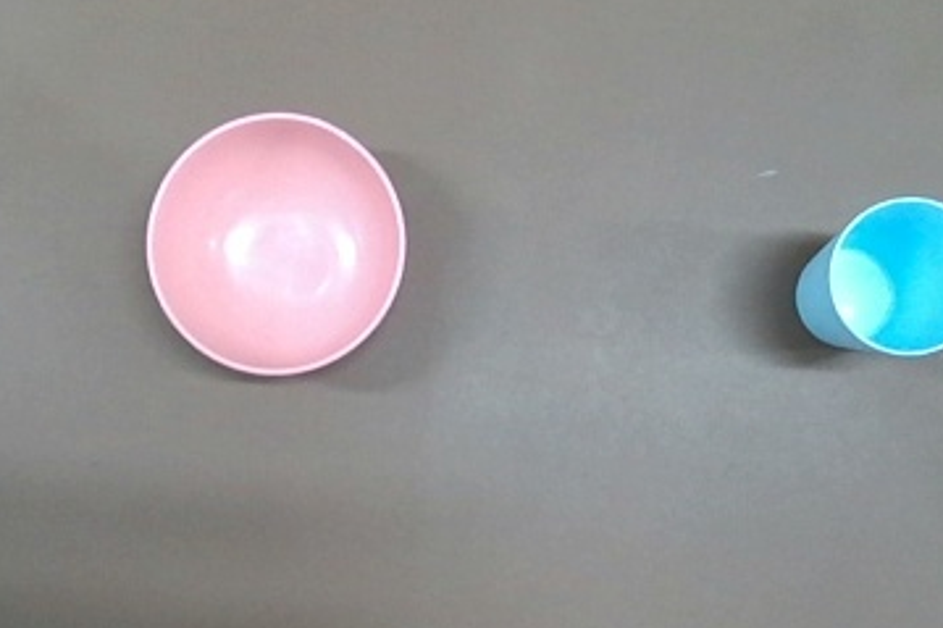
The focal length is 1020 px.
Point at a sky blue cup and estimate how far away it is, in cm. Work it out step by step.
Location: (899, 287)
Edges: (893, 201), (893, 353)
Size in the image = 353 - 201 = 152 px
Actual size ~ 8.1 cm
Distance from the camera = focal length * actual size / size in the image = 1020 * 8.1 / 152 = 54.4 cm
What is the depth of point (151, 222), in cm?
52.1
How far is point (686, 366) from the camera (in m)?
0.565
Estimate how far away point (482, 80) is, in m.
0.567
